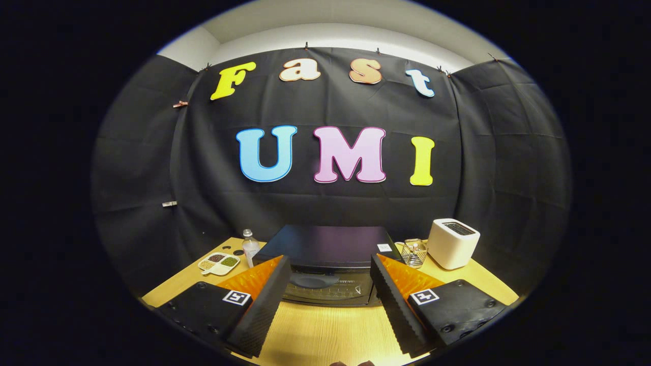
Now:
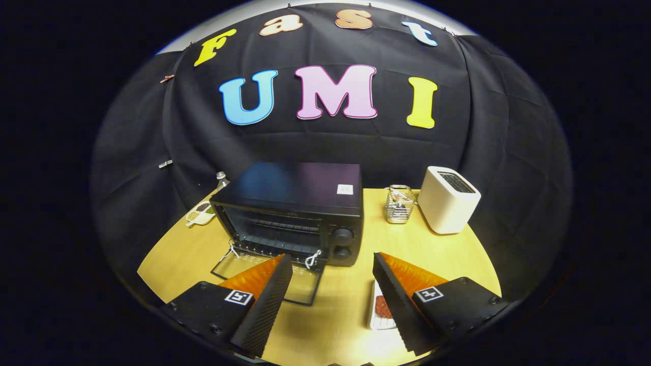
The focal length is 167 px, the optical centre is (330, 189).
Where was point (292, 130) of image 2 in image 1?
[308, 192]
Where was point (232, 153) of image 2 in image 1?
[246, 210]
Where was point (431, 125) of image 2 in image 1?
[430, 182]
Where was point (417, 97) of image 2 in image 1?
[418, 157]
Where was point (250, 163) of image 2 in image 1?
[264, 220]
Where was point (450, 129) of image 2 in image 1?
[446, 182]
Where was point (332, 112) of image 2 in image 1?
[347, 176]
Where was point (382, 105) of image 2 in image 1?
[389, 168]
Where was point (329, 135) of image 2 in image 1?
[343, 199]
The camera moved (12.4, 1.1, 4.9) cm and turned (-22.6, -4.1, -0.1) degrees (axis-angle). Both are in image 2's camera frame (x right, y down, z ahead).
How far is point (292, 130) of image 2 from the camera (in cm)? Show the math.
Same point in image 1: (308, 192)
Lens distortion: too large to triangulate
Estimated depth ≈ 69.8 cm
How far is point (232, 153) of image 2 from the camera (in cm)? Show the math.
Same point in image 1: (246, 210)
Lens distortion: too large to triangulate
Estimated depth ≈ 73.2 cm
